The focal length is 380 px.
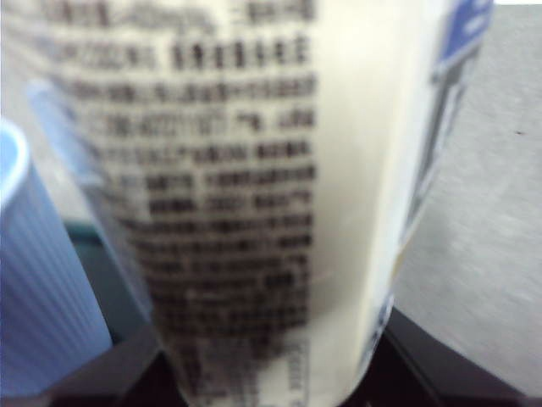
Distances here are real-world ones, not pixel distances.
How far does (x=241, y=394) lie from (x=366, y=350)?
0.027 meters

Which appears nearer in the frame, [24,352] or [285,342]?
[285,342]

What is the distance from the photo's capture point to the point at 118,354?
80 millimetres

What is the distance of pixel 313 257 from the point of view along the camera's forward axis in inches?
2.35

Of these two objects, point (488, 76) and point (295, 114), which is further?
point (488, 76)

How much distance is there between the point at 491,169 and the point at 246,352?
0.262 meters

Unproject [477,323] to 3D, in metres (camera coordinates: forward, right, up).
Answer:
(0.189, 0.098, -0.060)

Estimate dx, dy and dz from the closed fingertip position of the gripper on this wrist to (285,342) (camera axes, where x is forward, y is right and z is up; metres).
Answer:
(-0.056, 0.000, 0.005)

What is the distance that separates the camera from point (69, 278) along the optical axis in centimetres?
14.3

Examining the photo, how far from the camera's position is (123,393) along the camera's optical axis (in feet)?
0.223

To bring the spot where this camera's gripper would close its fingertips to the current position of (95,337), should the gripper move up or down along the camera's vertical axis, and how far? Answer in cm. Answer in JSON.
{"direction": "down", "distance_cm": 3.0}

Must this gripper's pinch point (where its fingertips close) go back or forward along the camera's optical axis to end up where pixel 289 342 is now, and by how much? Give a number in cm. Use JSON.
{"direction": "back", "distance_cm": 5.6}

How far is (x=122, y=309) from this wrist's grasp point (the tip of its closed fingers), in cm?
11.8

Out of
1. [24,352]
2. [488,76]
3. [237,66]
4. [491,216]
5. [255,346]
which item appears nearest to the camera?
[237,66]

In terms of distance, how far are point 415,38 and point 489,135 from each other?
29.4 cm

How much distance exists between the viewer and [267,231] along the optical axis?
0.182ft

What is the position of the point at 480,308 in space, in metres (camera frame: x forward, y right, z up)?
(0.195, 0.103, -0.054)

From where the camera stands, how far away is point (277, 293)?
0.200ft

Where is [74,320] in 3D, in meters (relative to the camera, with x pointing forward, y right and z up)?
(0.146, -0.077, -0.045)

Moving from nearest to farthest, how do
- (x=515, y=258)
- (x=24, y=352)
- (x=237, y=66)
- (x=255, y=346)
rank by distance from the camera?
(x=237, y=66)
(x=255, y=346)
(x=24, y=352)
(x=515, y=258)

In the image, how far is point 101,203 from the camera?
0.057 meters

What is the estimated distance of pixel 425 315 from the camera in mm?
194

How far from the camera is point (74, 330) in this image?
5.73 inches

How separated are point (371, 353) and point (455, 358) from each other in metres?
0.017

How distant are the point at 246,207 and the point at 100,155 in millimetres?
21

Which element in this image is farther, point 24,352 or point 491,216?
point 491,216

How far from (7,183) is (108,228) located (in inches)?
2.74
